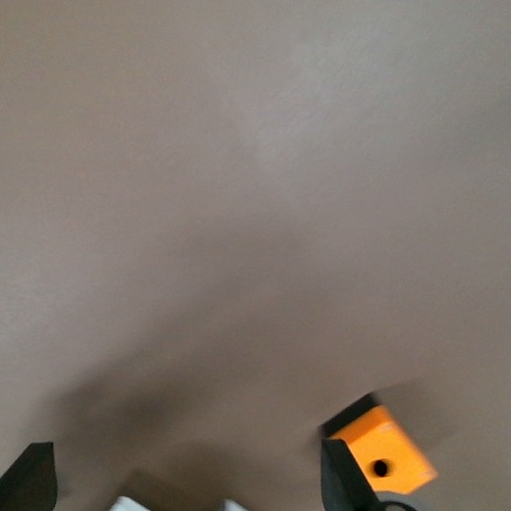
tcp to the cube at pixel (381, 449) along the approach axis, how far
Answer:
Around 0.263 m forward.
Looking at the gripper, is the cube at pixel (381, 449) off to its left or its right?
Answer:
I'd say right.
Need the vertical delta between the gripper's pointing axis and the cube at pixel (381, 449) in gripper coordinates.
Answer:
Around 0.136 m down, I think.
